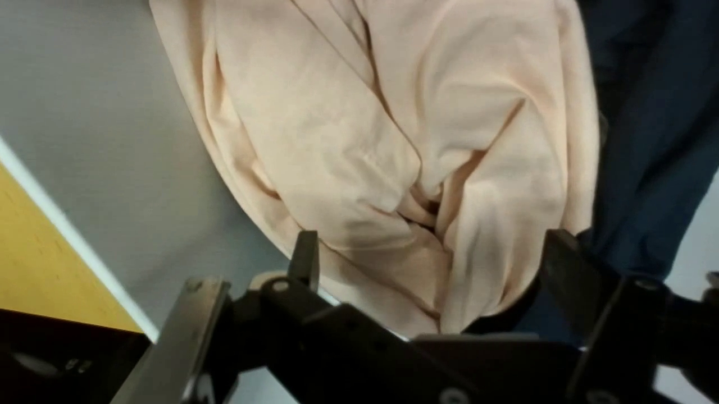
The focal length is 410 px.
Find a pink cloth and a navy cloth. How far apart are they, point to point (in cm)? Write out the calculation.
Pink cloth: at (349, 141), depth ≈ 17.6 cm
Navy cloth: at (651, 168), depth ≈ 17.8 cm
Gap in the image plane ≈ 13.1 cm
Depth gap = 17.8 - 17.6 = 0.2 cm
Straight-line distance = √(gap in the image plane² + depth gap²) = √(13.1² + 0.2²) = 13.1 cm
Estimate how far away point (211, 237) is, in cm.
21.1
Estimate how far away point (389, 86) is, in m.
0.17
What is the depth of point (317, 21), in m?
0.17
